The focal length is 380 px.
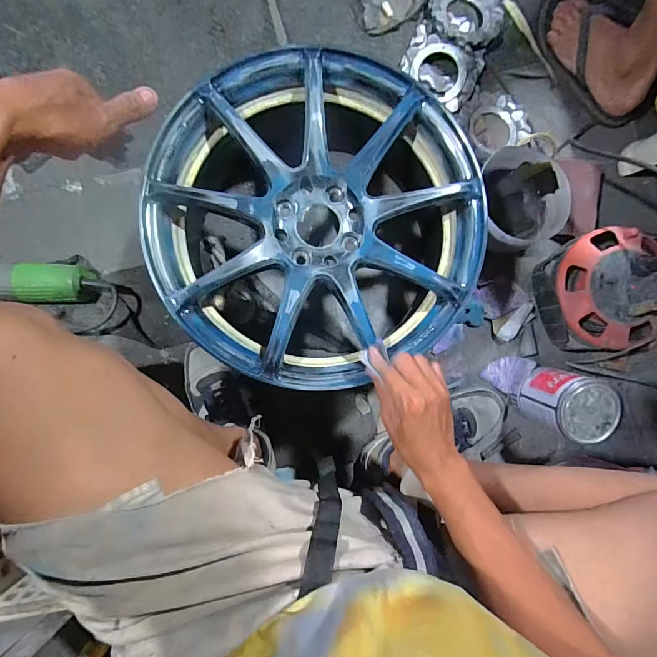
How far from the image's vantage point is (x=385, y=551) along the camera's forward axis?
327 mm

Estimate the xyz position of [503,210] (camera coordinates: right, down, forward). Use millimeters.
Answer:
(305, -205, 673)

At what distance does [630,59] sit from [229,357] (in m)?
0.785

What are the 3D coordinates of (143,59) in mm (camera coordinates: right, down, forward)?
(-319, -463, 684)

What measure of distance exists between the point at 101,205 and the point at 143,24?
0.319 meters

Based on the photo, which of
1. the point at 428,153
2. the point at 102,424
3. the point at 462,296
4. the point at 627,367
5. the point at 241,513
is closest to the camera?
the point at 102,424

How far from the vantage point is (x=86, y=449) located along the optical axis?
0.266 metres

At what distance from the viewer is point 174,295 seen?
1.533ft

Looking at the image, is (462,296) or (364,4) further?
(364,4)

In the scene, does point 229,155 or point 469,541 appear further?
point 229,155

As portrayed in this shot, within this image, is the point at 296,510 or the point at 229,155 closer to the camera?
the point at 296,510

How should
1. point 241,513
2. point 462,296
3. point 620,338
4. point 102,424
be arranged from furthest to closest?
point 620,338 → point 462,296 → point 241,513 → point 102,424

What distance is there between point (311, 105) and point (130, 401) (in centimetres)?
40.9

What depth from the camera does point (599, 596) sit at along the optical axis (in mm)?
337

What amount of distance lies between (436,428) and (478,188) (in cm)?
31.5

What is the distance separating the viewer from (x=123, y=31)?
68.5cm

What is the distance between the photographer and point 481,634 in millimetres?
255

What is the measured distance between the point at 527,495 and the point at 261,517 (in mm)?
317

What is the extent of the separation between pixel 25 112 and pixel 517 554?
0.514m

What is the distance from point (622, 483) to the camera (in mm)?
386

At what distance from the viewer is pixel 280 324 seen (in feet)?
1.548

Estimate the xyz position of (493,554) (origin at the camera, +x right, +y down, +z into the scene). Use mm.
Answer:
(153, 212, 341)

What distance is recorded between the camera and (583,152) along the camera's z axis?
69.2 cm
